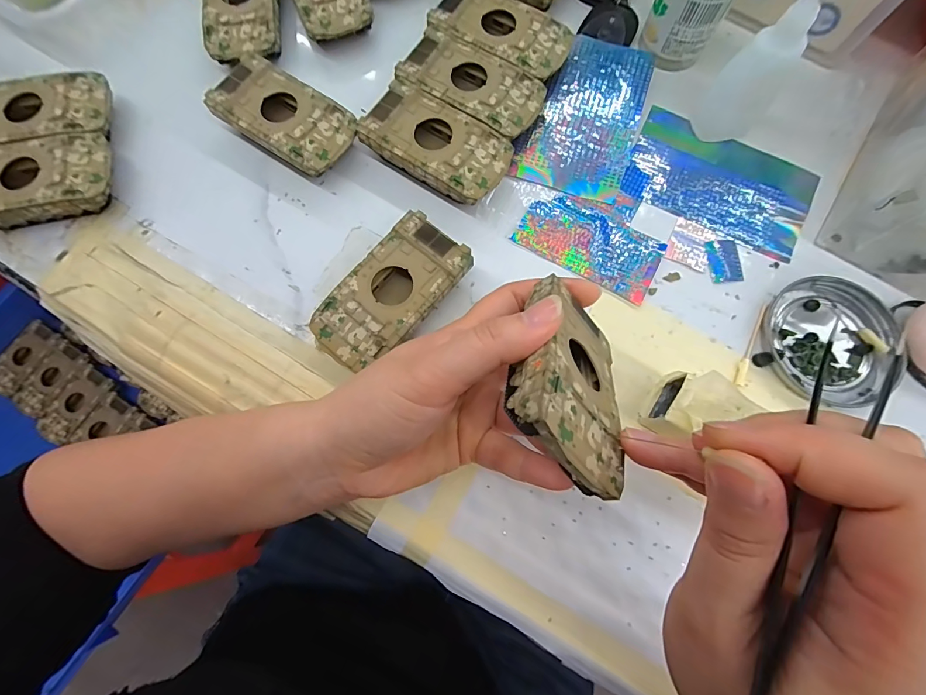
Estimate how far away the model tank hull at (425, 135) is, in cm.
27.4
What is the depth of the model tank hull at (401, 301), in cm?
24.9
